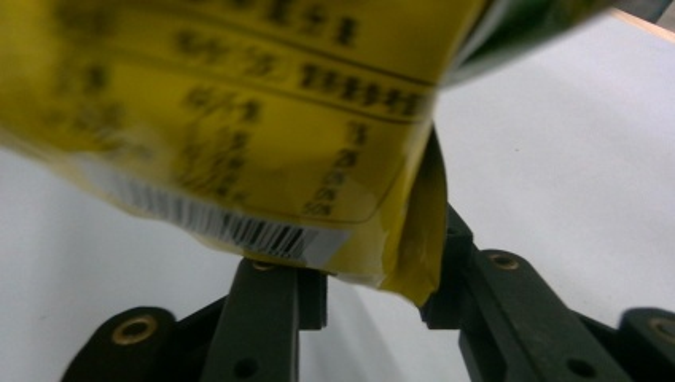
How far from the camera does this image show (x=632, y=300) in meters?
0.141

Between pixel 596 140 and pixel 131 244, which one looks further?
pixel 596 140

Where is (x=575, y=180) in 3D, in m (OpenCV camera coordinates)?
(0.128, -0.005, 0.184)

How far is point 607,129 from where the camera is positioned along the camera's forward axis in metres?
0.214

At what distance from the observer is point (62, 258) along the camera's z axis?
0.141m

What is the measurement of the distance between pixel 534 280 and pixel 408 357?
2.85 inches

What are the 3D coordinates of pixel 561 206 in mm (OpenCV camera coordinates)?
(112, 8, 172)

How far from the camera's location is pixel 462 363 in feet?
0.403

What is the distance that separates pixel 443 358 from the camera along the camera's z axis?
0.123 m

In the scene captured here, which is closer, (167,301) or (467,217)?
(167,301)

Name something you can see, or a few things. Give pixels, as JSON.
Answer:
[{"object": "pouch", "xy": [239, 120]}]

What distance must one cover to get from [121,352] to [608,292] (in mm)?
172

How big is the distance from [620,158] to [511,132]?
61 mm

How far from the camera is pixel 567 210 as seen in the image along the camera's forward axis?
170mm

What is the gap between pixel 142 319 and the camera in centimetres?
6.1

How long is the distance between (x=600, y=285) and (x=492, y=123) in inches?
4.20

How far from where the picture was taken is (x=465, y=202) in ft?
0.557
